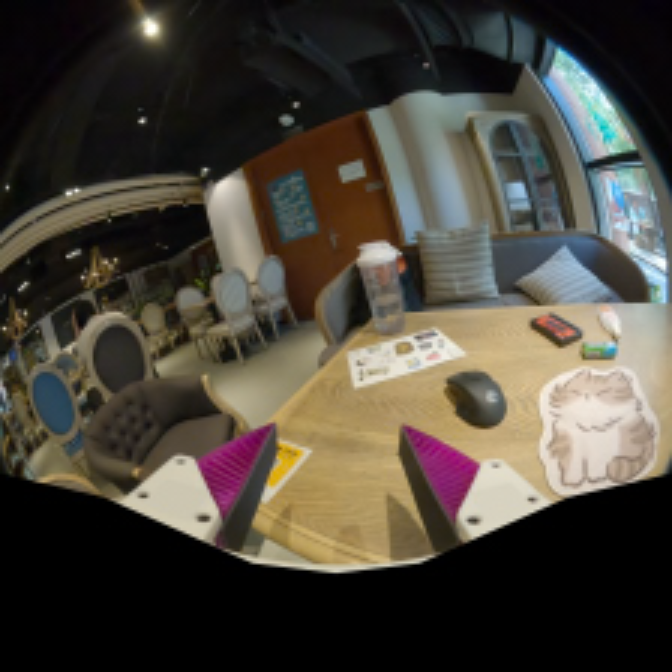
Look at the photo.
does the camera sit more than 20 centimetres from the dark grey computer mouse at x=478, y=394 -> yes
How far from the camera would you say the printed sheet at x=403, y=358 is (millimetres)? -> about 510 millimetres
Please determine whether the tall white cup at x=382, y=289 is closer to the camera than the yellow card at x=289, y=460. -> no
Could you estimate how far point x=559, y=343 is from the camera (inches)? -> about 14.1 inches
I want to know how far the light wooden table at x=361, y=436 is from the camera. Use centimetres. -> about 34.2 centimetres
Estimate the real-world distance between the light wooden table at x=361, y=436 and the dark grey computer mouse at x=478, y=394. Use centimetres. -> about 16.8 centimetres
